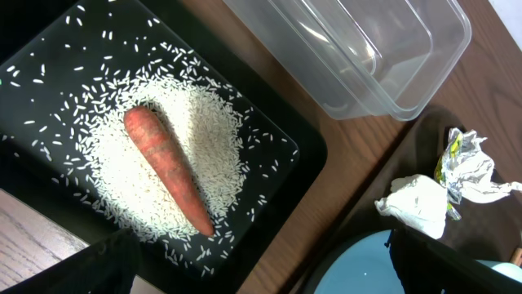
Measured against the claw, the black tray at (28, 172) lies left.
Projected onto the approach axis, the distance from the fingertips to the brown tray at (483, 236) comes to 0.212 meters.
The fingertips would draw level with the black tray at (28, 172) after a forward move of 0.107 meters.
The lateral correction needed for the brown tray at (483, 236) is to the right.
